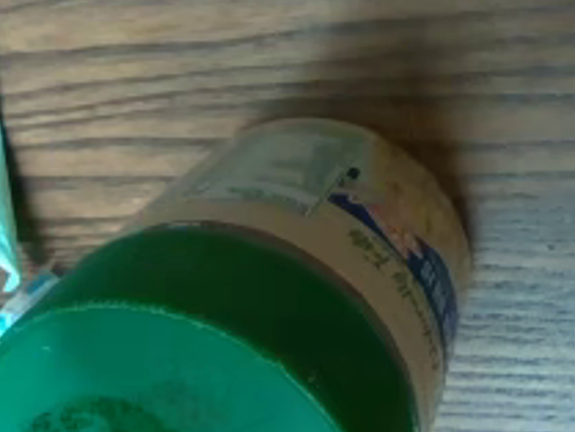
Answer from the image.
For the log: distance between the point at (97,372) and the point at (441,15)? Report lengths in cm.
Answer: Somewhere around 9.6 cm.
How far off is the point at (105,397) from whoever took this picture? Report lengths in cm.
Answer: I'd estimate 13.0 cm.
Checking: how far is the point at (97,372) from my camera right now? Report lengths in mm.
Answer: Close to 129 mm.
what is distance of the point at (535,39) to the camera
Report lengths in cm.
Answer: 17.1 cm.
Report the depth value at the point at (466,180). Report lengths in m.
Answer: Approximately 0.188 m.
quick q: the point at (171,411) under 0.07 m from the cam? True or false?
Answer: false
